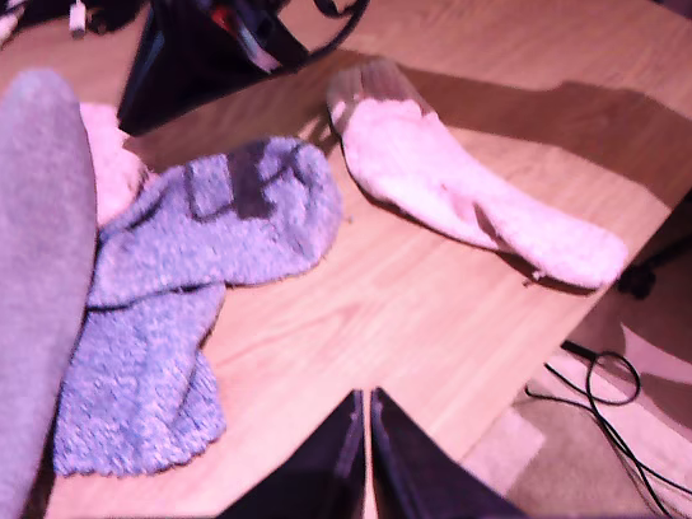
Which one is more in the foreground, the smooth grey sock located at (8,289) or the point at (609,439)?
the smooth grey sock located at (8,289)

